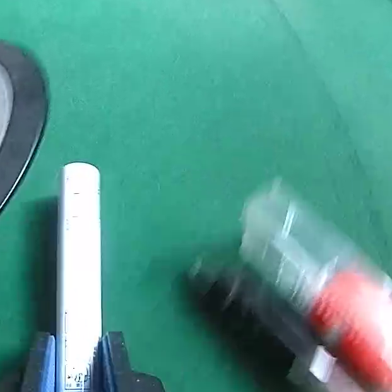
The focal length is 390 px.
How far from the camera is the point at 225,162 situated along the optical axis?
0.158 m

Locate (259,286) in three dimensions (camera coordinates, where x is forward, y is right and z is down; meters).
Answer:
(0.119, 0.021, 0.027)

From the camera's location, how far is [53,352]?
100 millimetres

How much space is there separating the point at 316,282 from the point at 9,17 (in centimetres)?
26.3

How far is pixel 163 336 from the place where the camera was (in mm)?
118

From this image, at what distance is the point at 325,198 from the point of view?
149mm

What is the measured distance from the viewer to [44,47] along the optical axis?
212 millimetres

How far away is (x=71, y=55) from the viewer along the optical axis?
204mm

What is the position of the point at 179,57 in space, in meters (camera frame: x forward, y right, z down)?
(0.199, -0.005, -0.074)

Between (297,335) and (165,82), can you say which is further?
(165,82)

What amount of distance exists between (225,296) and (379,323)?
0.171 feet

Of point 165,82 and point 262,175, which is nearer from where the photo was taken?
point 262,175

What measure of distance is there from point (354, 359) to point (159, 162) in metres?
0.104

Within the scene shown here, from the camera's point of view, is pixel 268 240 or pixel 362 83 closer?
pixel 268 240

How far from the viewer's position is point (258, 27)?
0.711ft

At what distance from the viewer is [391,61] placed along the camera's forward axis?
204mm

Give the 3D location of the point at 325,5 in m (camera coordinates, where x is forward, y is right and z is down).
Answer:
(0.237, 0.098, -0.129)

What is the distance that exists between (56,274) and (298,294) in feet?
0.273

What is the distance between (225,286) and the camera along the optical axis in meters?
0.127

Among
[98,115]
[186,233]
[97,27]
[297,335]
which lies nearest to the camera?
[297,335]

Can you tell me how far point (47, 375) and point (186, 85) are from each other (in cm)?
14.5

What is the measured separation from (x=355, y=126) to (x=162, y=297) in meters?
0.119

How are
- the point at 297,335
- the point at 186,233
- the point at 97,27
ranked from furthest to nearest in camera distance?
the point at 97,27 > the point at 186,233 > the point at 297,335
